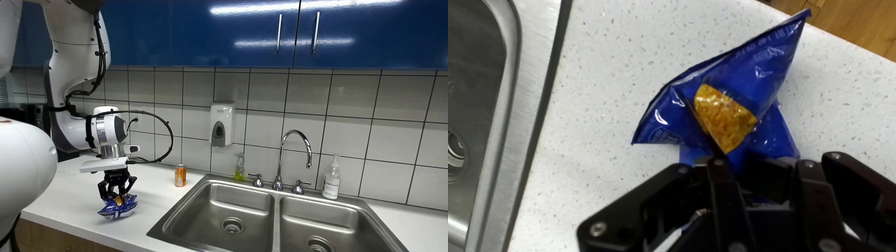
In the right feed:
Q1. does the camera sit more than 2.3 inches from the point at (688, 122)
Format: JSON
A1. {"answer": true}

Q2. Taking 20 inches as the threshold, is the point at (829, 85) beyond it from the camera? Format: JSON
A2. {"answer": false}

Q3. The point at (697, 148) to the sink seen at (537, 52), how far (inches)? Format: JSON
A3. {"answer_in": 6.4}

Q4. Does the gap between the lens and the sink seen at (537, 52) exceed 21 inches? Format: JSON
A4. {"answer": false}

Q5. The point at (880, 194) — depth (inches)? Format: JSON
A5. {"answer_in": 3.8}

Q6. Let me know whether the counter seen at (595, 87) is farther from the camera than 4.1 inches. Format: JSON
A6. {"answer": true}

